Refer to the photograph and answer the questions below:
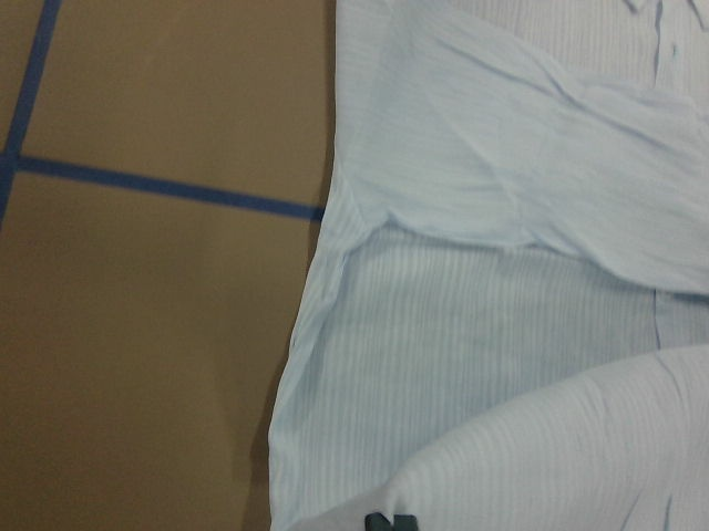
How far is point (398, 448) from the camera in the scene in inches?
12.42

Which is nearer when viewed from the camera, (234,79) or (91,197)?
(91,197)

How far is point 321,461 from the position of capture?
0.306 metres

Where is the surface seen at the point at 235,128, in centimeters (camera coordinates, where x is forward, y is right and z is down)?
(33.5, -7.8, -9.1)

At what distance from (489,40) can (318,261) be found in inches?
8.41

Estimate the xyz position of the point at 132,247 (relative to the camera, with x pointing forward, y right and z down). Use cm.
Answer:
(31.0, -13.4, -1.3)

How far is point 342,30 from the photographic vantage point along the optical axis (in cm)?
36.2

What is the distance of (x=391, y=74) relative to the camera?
0.362m

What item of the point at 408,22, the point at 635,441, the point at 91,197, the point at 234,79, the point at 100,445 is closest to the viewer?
the point at 635,441

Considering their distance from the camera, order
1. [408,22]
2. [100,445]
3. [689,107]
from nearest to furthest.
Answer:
[100,445] < [408,22] < [689,107]

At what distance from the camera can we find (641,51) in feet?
1.326

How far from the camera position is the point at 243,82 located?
342mm

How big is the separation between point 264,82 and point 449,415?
24.9cm

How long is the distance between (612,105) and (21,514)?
468mm

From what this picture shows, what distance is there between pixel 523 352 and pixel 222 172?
0.750 feet

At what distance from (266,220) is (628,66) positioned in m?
0.306

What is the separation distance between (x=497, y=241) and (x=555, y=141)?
92mm

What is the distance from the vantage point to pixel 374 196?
34.1cm

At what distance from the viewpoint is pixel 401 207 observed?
34.3 centimetres

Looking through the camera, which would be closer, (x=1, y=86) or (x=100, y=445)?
(x=100, y=445)

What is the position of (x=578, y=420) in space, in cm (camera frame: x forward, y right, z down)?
(23.8, 10.4, 7.1)

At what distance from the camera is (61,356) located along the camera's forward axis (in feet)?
0.960

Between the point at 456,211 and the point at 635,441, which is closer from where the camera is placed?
the point at 635,441
